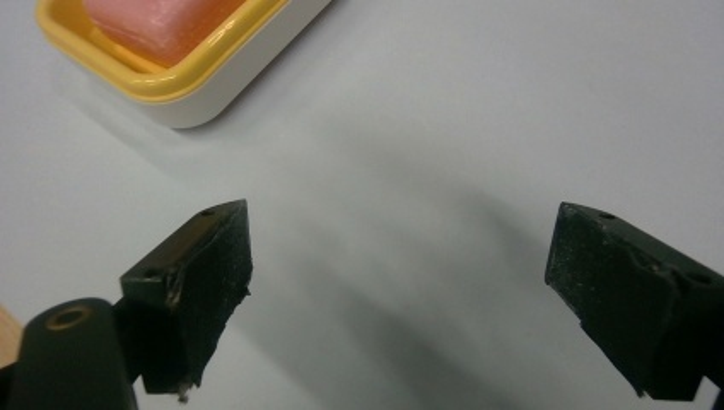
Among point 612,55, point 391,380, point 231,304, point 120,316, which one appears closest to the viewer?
point 120,316

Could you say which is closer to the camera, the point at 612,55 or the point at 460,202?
the point at 460,202

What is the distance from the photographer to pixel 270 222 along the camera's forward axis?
15.5cm

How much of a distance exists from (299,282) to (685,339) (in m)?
0.114

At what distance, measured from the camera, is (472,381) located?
0.128 metres

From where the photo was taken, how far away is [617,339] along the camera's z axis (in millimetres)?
74

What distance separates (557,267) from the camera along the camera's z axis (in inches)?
3.64

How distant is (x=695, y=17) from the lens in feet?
0.607

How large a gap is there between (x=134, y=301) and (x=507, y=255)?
4.94 inches

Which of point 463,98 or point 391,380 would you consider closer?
point 391,380

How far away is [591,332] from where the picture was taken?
0.265 ft

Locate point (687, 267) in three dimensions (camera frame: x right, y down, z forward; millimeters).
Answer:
(57, 11, 65)

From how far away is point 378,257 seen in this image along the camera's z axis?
0.482ft

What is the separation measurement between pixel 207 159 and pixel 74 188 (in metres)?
0.062

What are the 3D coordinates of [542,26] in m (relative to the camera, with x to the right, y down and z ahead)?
(0.092, -0.091, 0.189)

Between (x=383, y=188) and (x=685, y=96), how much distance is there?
0.474 feet

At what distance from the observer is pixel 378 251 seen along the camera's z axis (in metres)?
0.148

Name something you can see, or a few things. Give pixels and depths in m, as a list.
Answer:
- dish [222, 84]: 0.157 m
